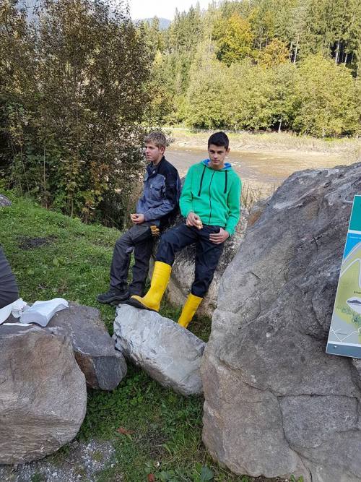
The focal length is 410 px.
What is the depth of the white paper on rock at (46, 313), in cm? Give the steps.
Edges: (21, 314), (68, 307)
True span ≈ 37.6 cm
Span in the image = √((68 - 21)² + (314 - 307)²) = 48 px
Distance from the camera = focal length × true span / span in the image = 410 × 37.6 / 48 = 321.2 cm
